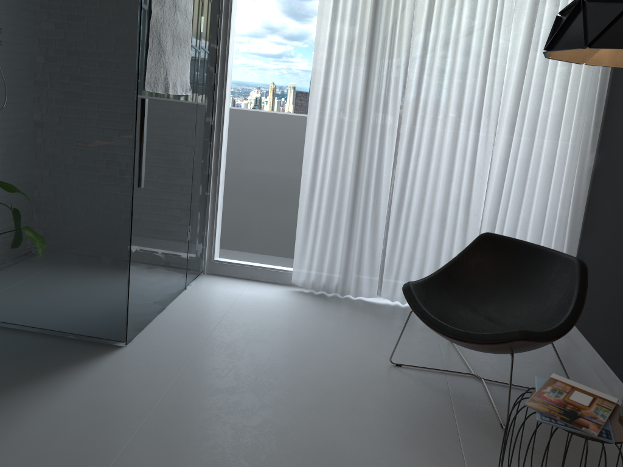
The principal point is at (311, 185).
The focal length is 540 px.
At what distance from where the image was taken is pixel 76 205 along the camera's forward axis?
2686mm

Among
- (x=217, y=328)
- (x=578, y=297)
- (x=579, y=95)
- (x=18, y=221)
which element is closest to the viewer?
(x=18, y=221)

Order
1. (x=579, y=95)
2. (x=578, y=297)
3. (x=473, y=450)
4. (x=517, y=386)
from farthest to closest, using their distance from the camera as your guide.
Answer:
1. (x=579, y=95)
2. (x=517, y=386)
3. (x=578, y=297)
4. (x=473, y=450)

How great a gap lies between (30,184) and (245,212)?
152cm

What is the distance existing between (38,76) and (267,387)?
1.86 meters

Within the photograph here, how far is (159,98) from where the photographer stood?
2.80 metres

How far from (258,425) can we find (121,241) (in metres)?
1.12

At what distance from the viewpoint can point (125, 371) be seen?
254cm

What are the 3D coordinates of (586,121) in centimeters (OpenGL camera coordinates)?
(172, 40, -337)

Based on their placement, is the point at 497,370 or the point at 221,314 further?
the point at 221,314

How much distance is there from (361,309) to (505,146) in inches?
55.6

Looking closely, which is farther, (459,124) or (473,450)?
(459,124)

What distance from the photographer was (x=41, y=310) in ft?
9.21

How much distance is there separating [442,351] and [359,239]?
926 mm

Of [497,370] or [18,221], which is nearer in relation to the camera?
[18,221]

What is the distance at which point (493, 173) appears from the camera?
11.5 ft

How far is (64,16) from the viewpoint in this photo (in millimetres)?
2540

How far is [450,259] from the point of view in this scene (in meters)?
3.59

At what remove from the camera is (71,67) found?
101 inches

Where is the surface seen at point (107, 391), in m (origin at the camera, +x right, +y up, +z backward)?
(-0.89, -0.91, -2.36)

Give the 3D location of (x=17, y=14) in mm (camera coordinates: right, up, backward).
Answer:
(-1408, 818, -2573)

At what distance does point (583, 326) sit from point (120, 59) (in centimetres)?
303

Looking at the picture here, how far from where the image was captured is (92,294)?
9.02ft
